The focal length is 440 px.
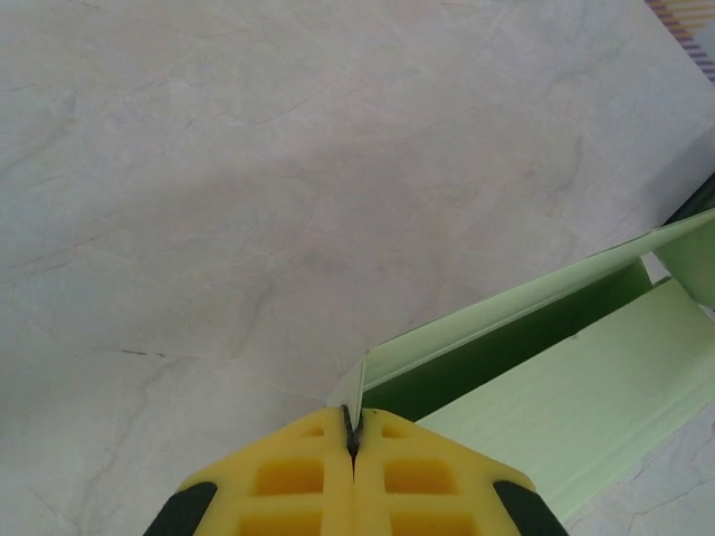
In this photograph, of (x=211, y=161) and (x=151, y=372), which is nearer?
(x=151, y=372)

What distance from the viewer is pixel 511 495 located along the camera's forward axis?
0.06m

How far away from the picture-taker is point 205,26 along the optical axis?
27.2 centimetres

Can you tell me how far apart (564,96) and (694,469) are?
0.29 meters

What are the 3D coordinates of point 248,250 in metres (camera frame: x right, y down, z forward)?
(-0.053, -0.010, 0.226)

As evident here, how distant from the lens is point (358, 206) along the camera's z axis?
258 millimetres

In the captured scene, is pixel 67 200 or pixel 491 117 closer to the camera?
pixel 67 200

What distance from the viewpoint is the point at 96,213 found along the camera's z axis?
20.8cm

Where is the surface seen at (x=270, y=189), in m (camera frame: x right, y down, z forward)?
(-0.044, -0.044, 0.243)

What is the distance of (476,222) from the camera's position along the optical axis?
11.09 inches

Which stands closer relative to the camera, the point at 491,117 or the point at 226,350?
the point at 226,350

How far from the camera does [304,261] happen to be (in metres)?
0.23

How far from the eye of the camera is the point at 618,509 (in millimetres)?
237

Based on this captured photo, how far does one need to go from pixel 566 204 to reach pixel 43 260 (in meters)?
0.32

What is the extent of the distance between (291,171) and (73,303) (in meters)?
0.13

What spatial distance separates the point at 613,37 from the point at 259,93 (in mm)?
374

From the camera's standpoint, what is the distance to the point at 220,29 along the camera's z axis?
274 millimetres
